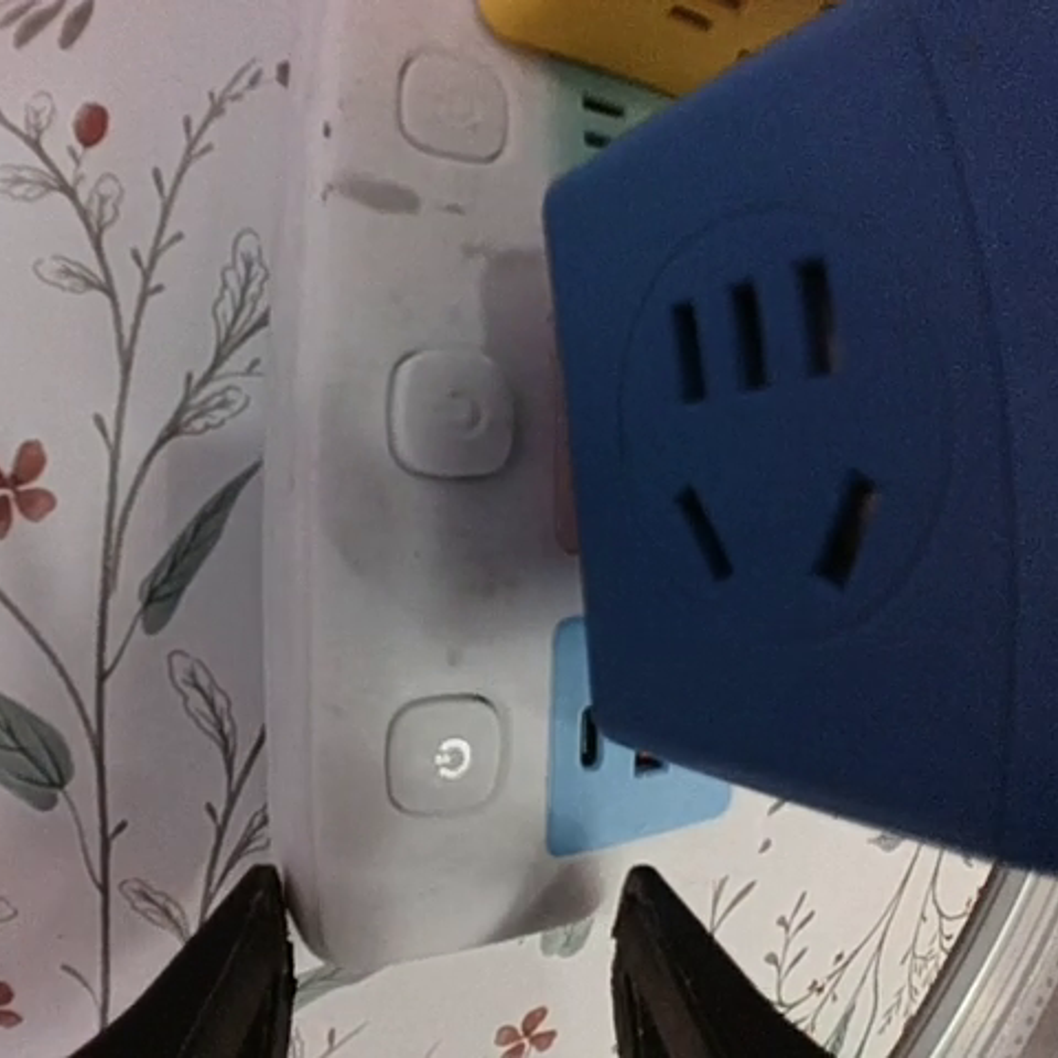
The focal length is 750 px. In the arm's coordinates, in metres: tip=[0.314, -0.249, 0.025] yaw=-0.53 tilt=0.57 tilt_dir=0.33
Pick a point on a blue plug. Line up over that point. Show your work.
Blue plug: pixel (858, 285)
Going straight down, the gripper lands at: (454, 906)
Error right in the image ≈ 0.003 m
Error up in the image ≈ 0.068 m
Image right, in the arm's axes = (cos(yaw), sin(yaw)) = (cos(-0.53), sin(-0.53)) = (0.863, -0.506)
Image up, in the arm's axes = (-sin(yaw), cos(yaw)) = (0.506, 0.863)
Move = error right × image right + error up × image up = 0.003 × (0.863, -0.506) + 0.068 × (0.506, 0.863) = (0.037, 0.057) m
Target = tip + move = (0.314, -0.249) + (0.037, 0.057) = (0.351, -0.192) m
Length of the move = √(0.037² + 0.057²) = 0.068 m
Lined up to begin with (within 0.02 m)? 0.068 ≥ 0.02, so no
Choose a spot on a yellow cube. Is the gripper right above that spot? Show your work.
Yellow cube: pixel (666, 45)
Going straight down, the gripper lands at: (454, 906)
Error right in the image ≈ 0.023 m
Error up in the image ≈ 0.117 m
Image right, in the arm's axes = (cos(yaw), sin(yaw)) = (cos(-0.53), sin(-0.53)) = (0.863, -0.506)
Image up, in the arm's axes = (-sin(yaw), cos(yaw)) = (0.506, 0.863)
Move = error right × image right + error up × image up = 0.023 × (0.863, -0.506) + 0.117 × (0.506, 0.863) = (0.079, 0.089) m
Target = tip + move = (0.314, -0.249) + (0.079, 0.089) = (0.393, -0.160) m
Length of the move = √(0.079² + 0.089²) = 0.119 m
Lined up (within 0.02 m)? 0.119 ≥ 0.02, so no
